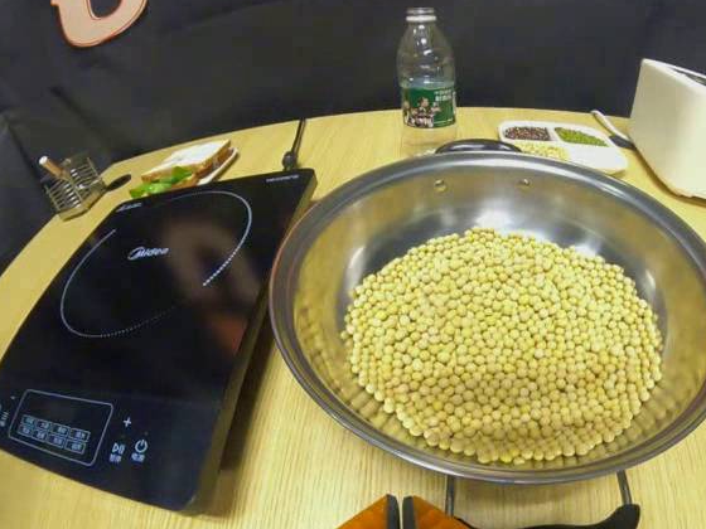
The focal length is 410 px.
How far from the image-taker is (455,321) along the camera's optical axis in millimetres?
232

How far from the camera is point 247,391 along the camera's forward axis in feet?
0.778

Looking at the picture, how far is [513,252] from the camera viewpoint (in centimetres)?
26.8

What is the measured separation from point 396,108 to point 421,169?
49.2cm

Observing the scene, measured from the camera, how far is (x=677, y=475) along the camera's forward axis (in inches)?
5.23

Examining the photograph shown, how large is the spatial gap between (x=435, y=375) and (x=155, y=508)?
0.190 m

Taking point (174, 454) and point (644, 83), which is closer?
point (174, 454)

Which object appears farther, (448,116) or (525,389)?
(448,116)

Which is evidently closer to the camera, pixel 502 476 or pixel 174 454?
pixel 502 476

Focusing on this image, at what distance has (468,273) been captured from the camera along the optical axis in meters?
0.259

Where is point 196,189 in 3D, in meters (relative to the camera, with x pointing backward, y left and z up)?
(-0.385, 0.159, 0.091)

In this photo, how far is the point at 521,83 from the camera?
2.084 ft

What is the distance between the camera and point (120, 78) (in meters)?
0.664

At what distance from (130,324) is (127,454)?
4.10 inches

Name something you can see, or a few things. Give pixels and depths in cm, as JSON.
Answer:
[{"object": "induction cooktop", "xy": [141, 330], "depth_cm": 22.9}, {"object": "pot", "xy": [504, 325], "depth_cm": 22.4}]

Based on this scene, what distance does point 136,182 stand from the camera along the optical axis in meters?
0.609

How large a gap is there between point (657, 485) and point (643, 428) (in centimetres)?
4.4

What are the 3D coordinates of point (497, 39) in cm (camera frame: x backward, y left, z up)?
(-58.4, -23.4, 47.0)
